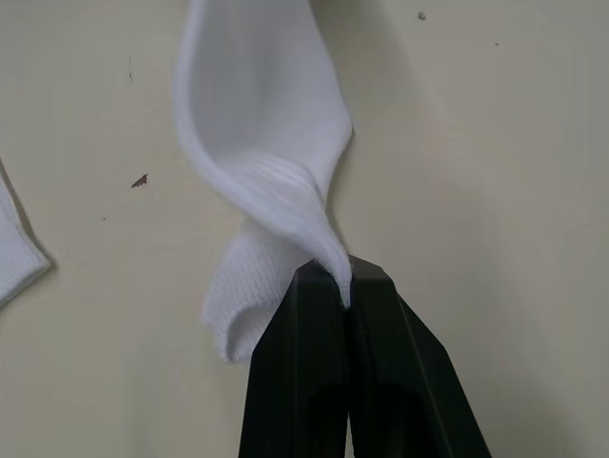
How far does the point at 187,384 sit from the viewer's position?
126 mm

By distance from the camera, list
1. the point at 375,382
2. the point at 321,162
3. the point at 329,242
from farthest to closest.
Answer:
the point at 321,162 → the point at 329,242 → the point at 375,382

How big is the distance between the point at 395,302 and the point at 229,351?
0.191 feet

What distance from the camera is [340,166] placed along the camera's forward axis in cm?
13.8

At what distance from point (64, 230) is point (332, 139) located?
0.103 m

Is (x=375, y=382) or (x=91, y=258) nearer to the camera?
(x=375, y=382)

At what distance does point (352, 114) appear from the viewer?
0.144 meters

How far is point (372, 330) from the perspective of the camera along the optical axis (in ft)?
0.215

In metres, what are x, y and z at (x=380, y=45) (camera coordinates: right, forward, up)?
(0.031, 0.152, 0.073)

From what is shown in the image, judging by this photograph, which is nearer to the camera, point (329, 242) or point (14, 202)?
point (329, 242)

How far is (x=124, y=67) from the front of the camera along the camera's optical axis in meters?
0.150

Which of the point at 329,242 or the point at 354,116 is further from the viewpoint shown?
the point at 354,116

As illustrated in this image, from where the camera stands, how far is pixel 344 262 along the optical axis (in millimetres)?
81

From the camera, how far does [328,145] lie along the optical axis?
0.425ft

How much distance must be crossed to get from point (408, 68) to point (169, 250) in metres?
0.115

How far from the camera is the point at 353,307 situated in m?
0.071

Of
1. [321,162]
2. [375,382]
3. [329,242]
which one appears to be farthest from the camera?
[321,162]

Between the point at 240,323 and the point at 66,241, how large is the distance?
0.264ft

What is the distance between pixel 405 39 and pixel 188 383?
0.153 metres

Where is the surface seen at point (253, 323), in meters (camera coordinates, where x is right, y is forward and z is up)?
(-0.014, 0.102, -0.025)

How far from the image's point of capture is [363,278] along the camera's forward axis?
0.076m

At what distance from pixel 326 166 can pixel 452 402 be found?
3.29 inches

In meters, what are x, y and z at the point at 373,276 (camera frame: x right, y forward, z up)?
(0.014, 0.076, -0.009)
